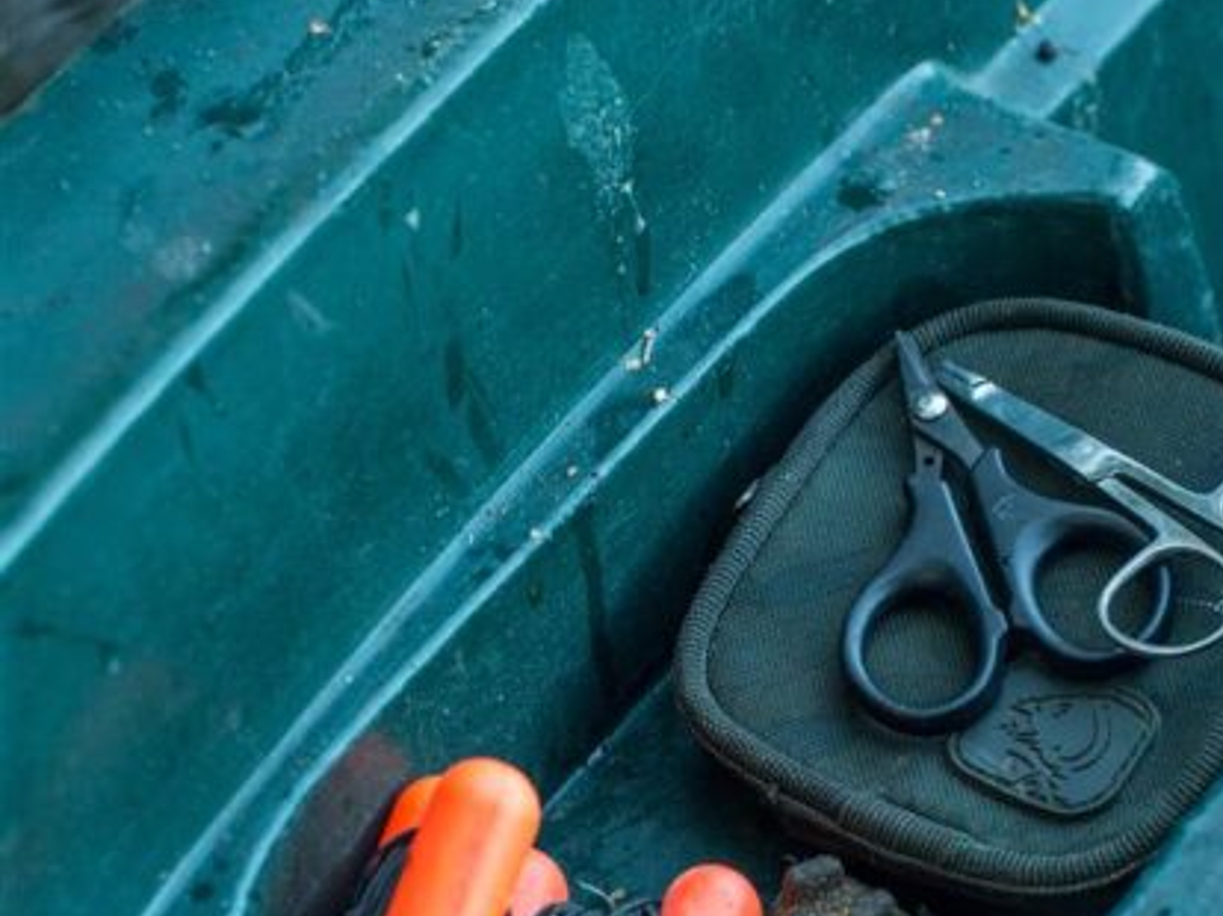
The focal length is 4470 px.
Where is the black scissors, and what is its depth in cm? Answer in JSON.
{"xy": [961, 565], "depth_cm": 100.3}
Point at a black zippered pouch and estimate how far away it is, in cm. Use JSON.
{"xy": [1047, 713], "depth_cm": 98.5}
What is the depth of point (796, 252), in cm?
105.0
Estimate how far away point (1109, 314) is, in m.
1.042
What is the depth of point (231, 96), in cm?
95.3
